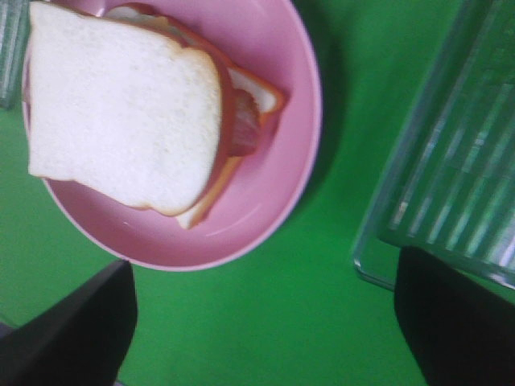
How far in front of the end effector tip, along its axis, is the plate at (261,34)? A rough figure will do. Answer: 0.15 m
